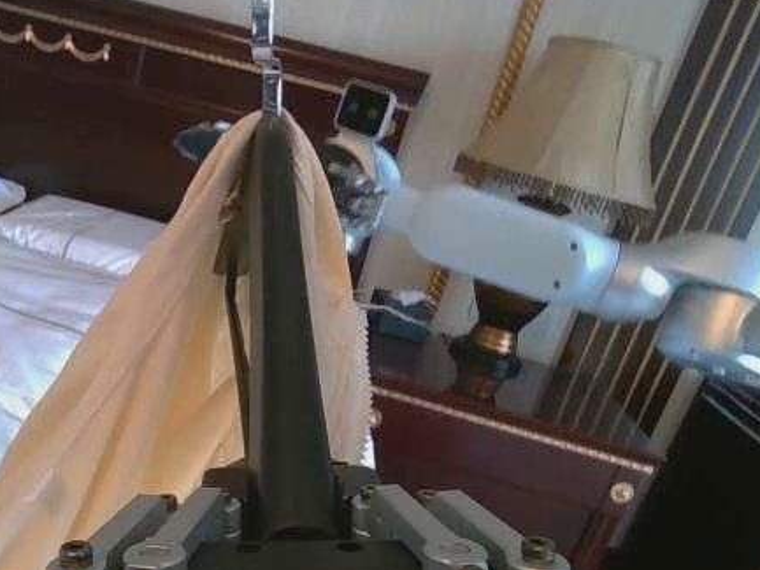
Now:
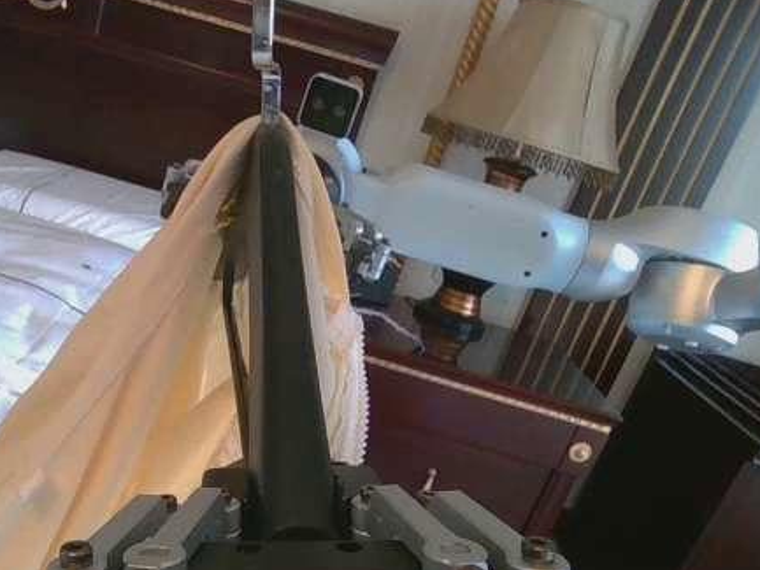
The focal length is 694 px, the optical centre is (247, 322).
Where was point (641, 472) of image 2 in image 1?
[690, 513]
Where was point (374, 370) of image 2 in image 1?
[409, 409]
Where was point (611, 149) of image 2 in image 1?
[646, 188]
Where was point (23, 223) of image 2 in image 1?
[65, 268]
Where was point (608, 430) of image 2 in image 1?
[650, 470]
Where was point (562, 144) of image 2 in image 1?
[595, 183]
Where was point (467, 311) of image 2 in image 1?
[504, 348]
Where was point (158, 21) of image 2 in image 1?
[195, 70]
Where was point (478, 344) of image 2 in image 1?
[515, 381]
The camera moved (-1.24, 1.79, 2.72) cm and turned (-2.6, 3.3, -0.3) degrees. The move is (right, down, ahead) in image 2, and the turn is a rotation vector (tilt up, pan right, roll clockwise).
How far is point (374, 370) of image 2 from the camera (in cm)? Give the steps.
Same point in image 1: (409, 409)
Lens distortion: small
With the camera's turn undone = (409, 409) rotated by (2.6, -3.3, 0.3) degrees = (366, 377)
Parallax in x = 366 - 374 = -8 px, too small to triangulate
Estimated depth ≈ 140.6 cm
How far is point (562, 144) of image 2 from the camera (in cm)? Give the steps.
Same point in image 1: (595, 183)
Lens distortion: small
With the camera's turn undone = (595, 183) rotated by (2.6, -3.3, 0.3) degrees = (550, 156)
Parallax in x = 550 - 562 = -12 px
Pixels from centre = 550 - 247 = 303 px
Depth = (focal length * move right - pixels from centre * move ahead) / parallax = (694 * (-1.24) - 303 * 2.72) / (-12) = (-860.56 - 824.16) / (-12) = -1684.72 / (-12) = 140.4 cm
